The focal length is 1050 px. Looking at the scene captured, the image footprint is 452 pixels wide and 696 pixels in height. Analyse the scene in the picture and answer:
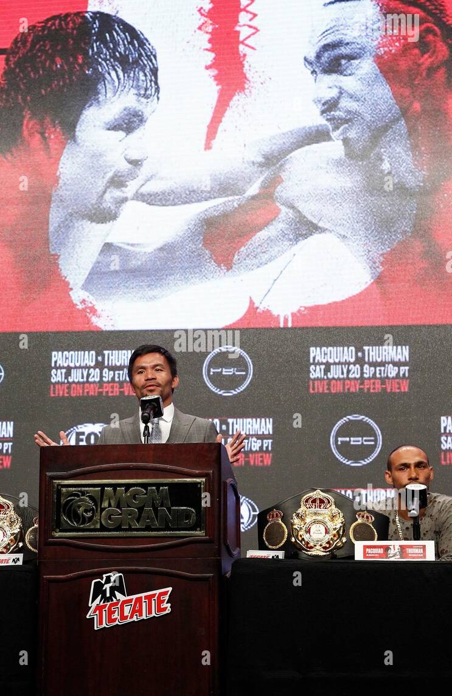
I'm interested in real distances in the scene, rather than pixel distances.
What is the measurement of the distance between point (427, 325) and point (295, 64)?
4.84 ft

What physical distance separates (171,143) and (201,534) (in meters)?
2.86

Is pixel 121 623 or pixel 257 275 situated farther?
pixel 257 275

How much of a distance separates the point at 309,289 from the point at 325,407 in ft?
1.89

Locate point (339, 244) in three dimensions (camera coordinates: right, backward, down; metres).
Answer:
(0.55, -5.09, -0.50)

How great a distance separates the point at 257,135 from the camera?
207 inches

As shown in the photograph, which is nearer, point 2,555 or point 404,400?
point 2,555

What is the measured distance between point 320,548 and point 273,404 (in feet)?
5.96

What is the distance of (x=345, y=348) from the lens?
5.02m

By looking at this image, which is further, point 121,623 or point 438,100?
point 438,100

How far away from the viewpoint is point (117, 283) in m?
5.17

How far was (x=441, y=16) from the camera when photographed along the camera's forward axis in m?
5.24

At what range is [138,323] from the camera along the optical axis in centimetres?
512

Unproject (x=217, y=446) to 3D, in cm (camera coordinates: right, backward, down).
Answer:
(-2, -294, 28)

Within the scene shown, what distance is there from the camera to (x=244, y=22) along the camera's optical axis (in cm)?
535

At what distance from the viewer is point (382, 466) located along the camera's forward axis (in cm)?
494

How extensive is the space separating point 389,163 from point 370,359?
3.21 feet

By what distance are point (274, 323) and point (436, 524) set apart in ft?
5.21

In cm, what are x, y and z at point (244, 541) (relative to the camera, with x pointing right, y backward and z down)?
(9, -495, 92)

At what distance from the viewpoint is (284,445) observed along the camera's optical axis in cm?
499

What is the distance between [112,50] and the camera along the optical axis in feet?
17.6
